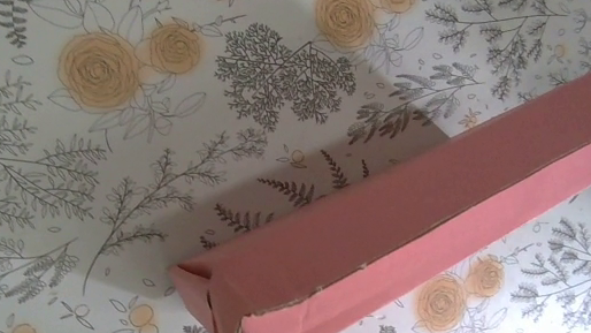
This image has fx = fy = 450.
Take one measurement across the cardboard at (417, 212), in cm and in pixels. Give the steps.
True span ≈ 4.3 cm
Opposite edges: (396, 166), (444, 269)
Apparent span = √((444 - 396)² + (269 - 166)²) = 114 px
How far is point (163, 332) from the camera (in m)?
0.245
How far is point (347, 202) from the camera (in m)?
0.161
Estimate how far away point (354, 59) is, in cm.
27.3
